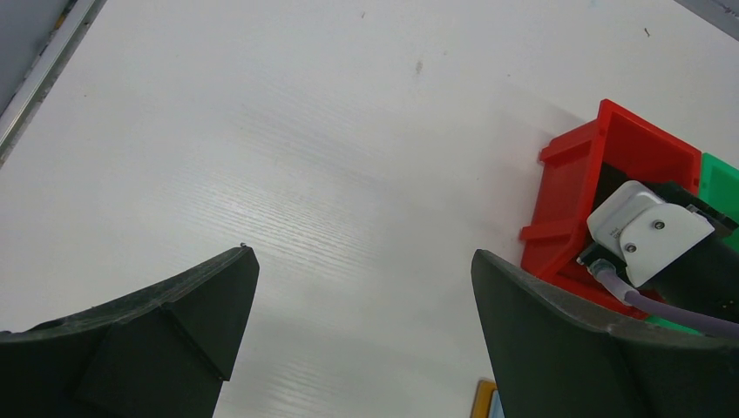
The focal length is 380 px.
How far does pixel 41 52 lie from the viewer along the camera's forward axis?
11.39 inches

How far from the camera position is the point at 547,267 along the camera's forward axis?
12.52 inches

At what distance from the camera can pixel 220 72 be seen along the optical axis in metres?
0.320

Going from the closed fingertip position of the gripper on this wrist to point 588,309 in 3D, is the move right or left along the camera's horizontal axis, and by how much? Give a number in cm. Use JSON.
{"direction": "right", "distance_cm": 5.3}

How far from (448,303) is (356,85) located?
0.218 meters

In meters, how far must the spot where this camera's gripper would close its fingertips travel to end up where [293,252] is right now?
0.177

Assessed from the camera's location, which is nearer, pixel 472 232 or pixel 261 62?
pixel 261 62

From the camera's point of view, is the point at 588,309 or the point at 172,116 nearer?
the point at 588,309

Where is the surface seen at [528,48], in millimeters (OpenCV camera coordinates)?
(170, -183, 415)

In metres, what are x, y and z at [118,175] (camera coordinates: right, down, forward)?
(-0.197, -0.029, 0.287)

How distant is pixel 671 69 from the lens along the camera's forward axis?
1.551ft

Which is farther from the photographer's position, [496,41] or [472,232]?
[496,41]

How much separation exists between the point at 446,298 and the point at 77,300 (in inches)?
11.39

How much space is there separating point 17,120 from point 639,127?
50.3 cm

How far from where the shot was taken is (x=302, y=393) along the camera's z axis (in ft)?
0.983

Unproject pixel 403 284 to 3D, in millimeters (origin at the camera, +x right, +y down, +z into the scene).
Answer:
(25, 63, 335)

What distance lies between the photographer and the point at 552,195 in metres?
0.359

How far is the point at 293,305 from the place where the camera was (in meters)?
0.308

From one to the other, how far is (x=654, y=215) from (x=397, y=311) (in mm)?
201

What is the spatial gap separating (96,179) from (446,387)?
331 millimetres

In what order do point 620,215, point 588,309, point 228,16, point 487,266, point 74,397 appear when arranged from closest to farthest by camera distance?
1. point 74,397
2. point 588,309
3. point 487,266
4. point 620,215
5. point 228,16

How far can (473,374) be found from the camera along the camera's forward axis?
0.341 metres

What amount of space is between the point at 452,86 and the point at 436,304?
0.705ft

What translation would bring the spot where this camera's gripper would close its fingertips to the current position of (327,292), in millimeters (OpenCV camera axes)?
(-35, 49, 167)

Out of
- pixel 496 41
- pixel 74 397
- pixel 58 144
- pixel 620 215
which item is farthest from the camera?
pixel 496 41

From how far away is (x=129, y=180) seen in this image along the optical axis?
0.289m

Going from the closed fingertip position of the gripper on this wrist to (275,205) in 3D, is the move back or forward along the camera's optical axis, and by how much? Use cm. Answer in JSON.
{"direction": "forward", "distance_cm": 16.6}
